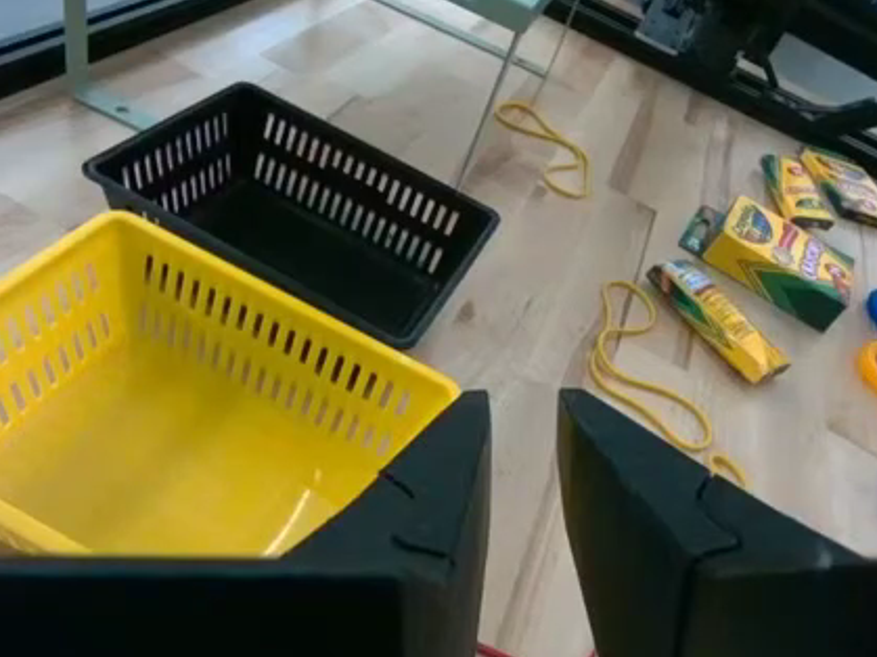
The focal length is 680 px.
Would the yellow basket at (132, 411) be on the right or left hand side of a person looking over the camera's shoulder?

Left.

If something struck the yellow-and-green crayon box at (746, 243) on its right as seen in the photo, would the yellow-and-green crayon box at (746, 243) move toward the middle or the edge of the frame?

The middle.

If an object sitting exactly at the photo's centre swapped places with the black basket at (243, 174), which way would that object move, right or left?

Left.

